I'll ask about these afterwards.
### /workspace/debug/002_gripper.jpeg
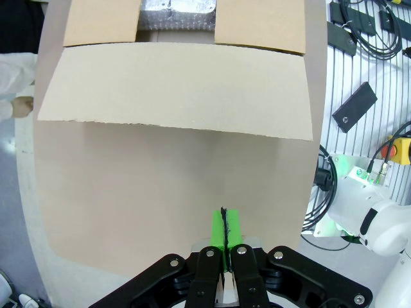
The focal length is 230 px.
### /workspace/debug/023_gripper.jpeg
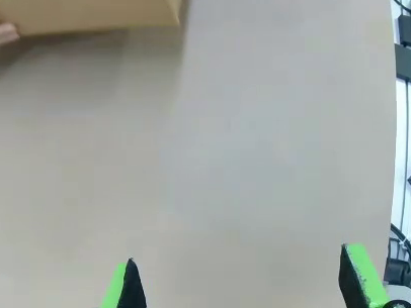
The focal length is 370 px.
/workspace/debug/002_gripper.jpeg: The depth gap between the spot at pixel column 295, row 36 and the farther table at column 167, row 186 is 0.16 m.
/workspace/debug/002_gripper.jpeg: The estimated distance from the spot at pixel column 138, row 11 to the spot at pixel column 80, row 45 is 0.10 m.
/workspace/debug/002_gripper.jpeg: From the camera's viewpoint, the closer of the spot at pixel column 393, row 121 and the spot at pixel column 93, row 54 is the spot at pixel column 93, row 54.
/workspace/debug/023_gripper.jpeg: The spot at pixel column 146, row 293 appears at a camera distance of 0.43 m.
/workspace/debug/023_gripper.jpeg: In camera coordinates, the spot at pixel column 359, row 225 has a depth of 0.42 m.
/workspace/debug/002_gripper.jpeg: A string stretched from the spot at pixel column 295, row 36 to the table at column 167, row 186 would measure 0.33 m.
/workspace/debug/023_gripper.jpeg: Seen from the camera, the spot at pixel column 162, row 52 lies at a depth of 0.47 m.
